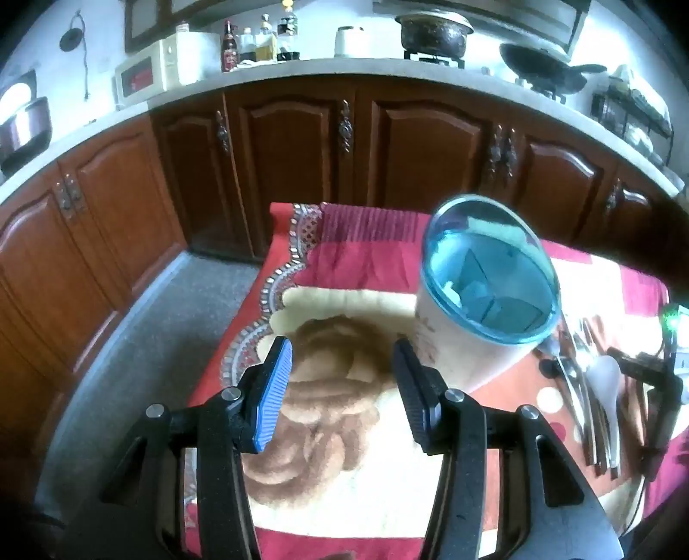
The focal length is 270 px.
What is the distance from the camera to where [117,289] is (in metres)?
0.765

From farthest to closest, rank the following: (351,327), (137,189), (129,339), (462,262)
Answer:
(129,339) > (137,189) > (351,327) > (462,262)

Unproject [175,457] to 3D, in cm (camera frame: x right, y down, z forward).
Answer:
(-4.8, 5.1, 5.4)

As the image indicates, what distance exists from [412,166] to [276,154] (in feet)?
1.307

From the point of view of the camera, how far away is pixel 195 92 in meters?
0.588

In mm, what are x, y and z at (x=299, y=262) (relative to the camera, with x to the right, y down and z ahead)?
(-56, -26, 361)

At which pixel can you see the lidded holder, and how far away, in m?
(487, 293), 0.216 m

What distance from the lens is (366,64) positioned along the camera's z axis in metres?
0.468

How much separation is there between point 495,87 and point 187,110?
0.913m

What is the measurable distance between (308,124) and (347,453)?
73.0 cm

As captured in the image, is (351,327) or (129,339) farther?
(129,339)

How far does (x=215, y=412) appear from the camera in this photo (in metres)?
0.068

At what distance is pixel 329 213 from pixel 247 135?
1.824ft

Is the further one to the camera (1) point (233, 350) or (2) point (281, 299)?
(2) point (281, 299)

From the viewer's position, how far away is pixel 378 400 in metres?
0.220

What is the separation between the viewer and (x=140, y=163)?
714mm

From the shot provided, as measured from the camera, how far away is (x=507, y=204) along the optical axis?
0.620 metres

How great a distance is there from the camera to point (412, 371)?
9.4 cm
